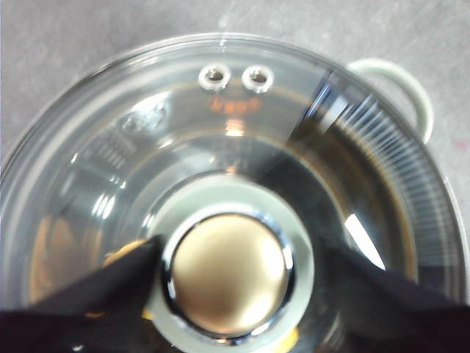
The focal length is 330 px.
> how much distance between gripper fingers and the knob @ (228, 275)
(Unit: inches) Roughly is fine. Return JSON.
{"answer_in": 1}
